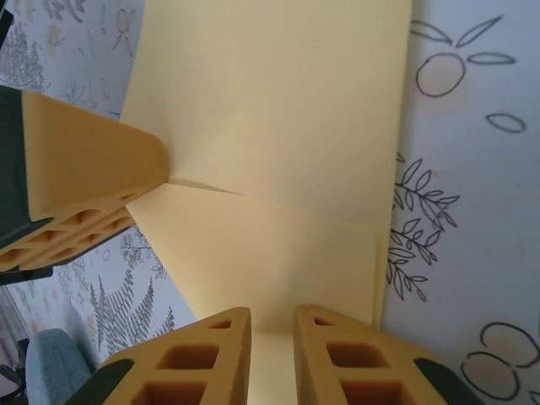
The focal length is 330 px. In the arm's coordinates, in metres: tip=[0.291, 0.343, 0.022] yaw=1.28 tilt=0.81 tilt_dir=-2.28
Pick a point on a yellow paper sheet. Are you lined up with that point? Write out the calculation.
Yellow paper sheet: pixel (231, 249)
Going straight down, the gripper lands at: (286, 315)
Offset right in the picture ≈ -0.023 m
Offset up in the picture ≈ 0.016 m
Picture right, in the arm's axes = (cos(yaw), sin(yaw)) = (cos(1.28), sin(1.28)) = (0.287, 0.958)
Picture up, in the arm's axes = (-sin(yaw), cos(yaw)) = (-0.958, 0.287)
Move = offset right × picture right + offset up × picture up = -0.023 × (0.287, 0.958) + 0.016 × (-0.958, 0.287) = (-0.022, -0.017) m
New position = tip + move = (0.291, 0.343) + (-0.022, -0.017) = (0.269, 0.326) m
Distance to move = √((-0.022)² + (-0.017)²) = 0.028 m
Lined up (within 0.02 m)? 0.028 ≥ 0.02, so no
